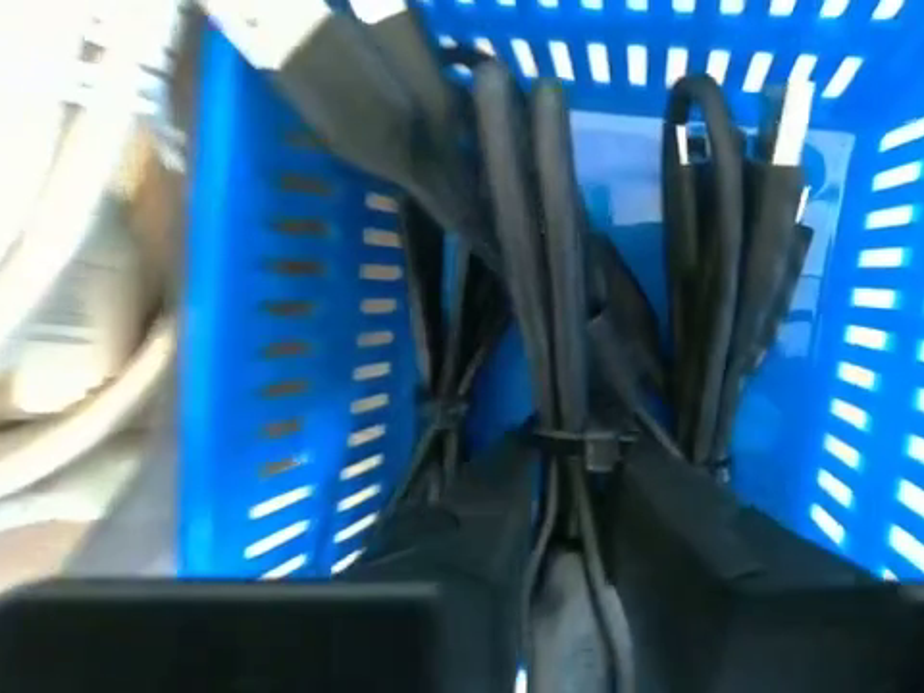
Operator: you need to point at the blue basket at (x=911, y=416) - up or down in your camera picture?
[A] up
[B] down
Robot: A
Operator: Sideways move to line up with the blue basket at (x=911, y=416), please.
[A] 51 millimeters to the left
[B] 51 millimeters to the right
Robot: B
